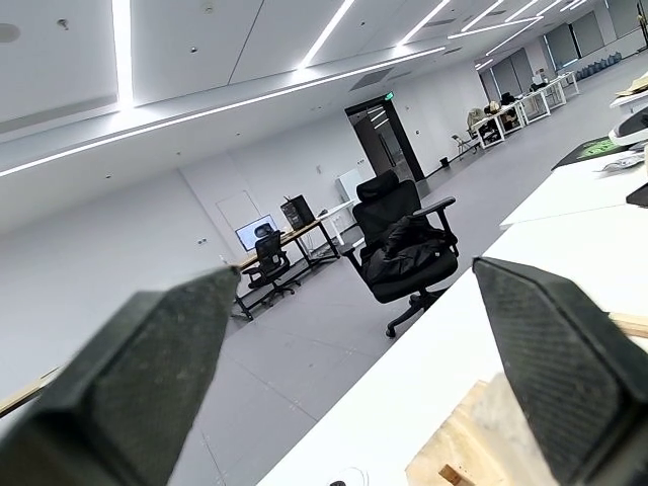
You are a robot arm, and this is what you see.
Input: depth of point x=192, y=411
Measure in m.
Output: 0.07 metres
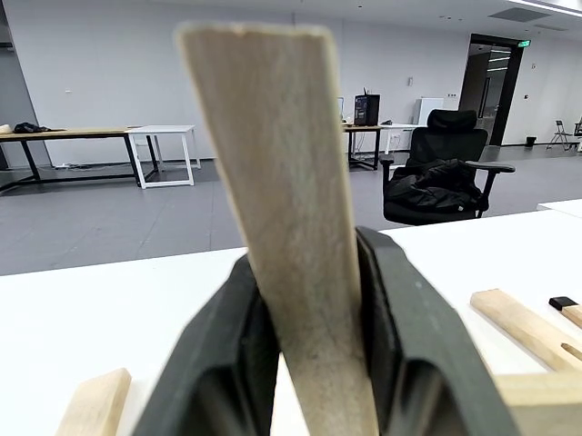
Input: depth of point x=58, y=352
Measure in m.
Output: 0.29 metres
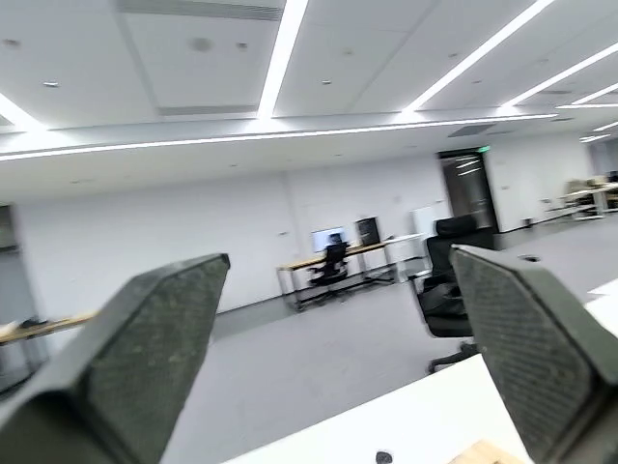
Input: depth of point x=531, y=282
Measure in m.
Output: 0.06 metres
